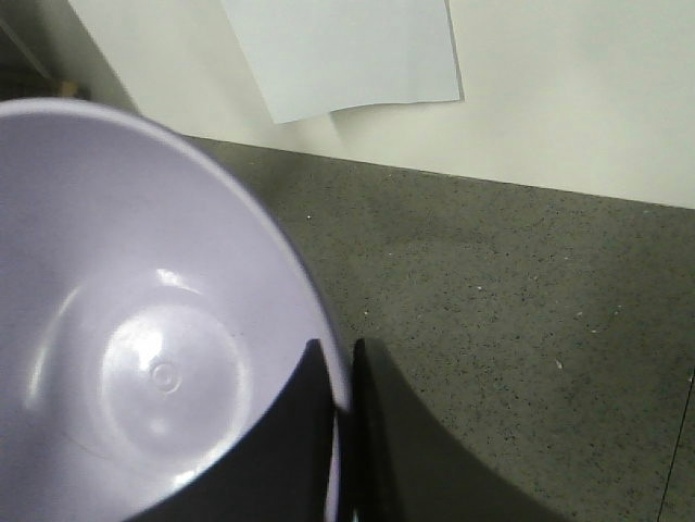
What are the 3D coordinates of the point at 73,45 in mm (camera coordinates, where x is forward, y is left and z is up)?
(878, 443, 310)

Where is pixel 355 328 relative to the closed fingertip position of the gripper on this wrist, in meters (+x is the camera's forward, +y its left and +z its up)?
(0.416, -0.007, -0.060)

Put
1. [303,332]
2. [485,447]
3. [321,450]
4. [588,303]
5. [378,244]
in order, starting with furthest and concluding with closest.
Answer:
[378,244], [588,303], [485,447], [303,332], [321,450]

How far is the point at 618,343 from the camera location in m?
0.443

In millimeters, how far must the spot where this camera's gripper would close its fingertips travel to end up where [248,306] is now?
42

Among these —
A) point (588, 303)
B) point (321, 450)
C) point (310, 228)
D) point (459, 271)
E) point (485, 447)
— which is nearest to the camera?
point (321, 450)

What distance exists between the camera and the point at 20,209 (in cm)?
14.4

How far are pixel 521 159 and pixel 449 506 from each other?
541mm

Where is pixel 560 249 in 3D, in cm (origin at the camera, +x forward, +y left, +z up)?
(51.9, -20.3, -1.1)

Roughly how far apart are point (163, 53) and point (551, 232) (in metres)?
0.572

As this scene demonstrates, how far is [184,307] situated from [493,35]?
0.407 m

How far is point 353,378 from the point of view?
107mm

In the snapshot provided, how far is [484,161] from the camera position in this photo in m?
0.593

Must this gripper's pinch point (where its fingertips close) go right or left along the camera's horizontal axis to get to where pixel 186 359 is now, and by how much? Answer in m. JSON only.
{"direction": "left", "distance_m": 0.047}

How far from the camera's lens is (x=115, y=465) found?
6.14 inches

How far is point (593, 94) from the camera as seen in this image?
1.524 feet

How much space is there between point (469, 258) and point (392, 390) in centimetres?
47.0

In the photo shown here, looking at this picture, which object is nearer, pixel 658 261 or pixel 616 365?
pixel 616 365

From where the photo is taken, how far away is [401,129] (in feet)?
2.049

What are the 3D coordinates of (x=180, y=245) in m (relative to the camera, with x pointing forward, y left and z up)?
(0.151, 0.047, -0.002)

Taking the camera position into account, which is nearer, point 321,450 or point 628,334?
point 321,450

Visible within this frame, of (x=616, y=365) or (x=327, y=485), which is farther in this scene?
(x=616, y=365)

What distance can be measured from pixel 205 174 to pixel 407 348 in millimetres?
400

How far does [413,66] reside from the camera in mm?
529

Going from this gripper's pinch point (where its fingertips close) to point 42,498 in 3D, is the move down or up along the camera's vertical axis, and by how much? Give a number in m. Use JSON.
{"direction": "down", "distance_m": 0.042}

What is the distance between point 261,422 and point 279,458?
0.011 meters

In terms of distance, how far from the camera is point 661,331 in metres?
0.438
